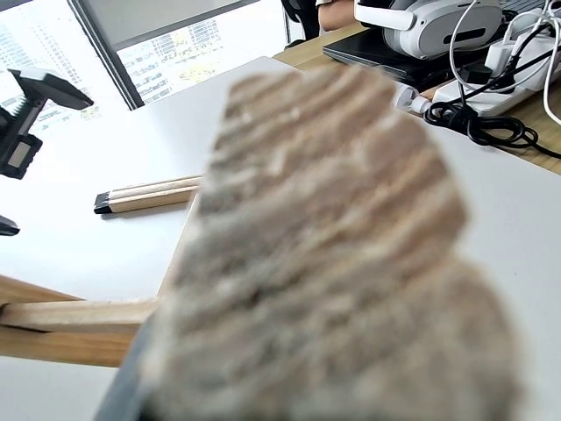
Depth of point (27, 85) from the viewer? 0.195 m, roughly.
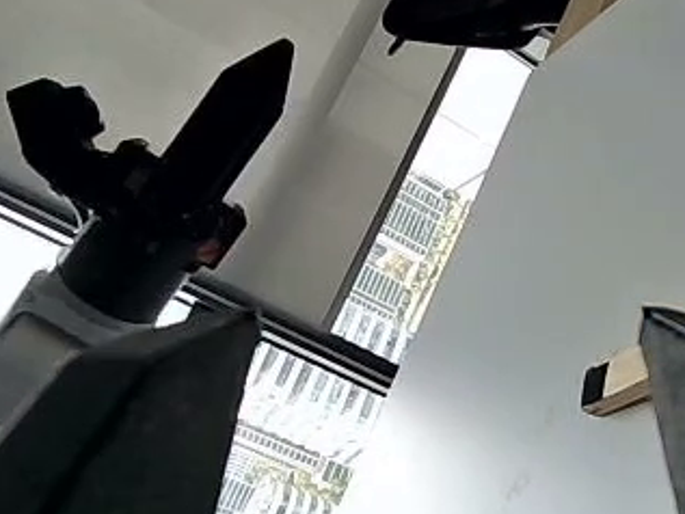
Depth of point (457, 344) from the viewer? 0.535 m, roughly.
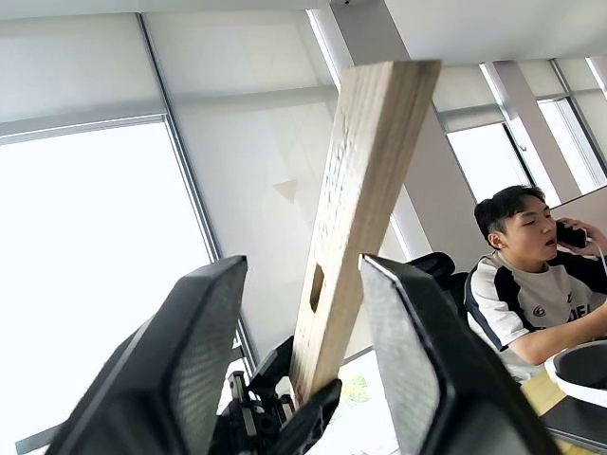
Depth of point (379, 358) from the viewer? 0.083 m, roughly.
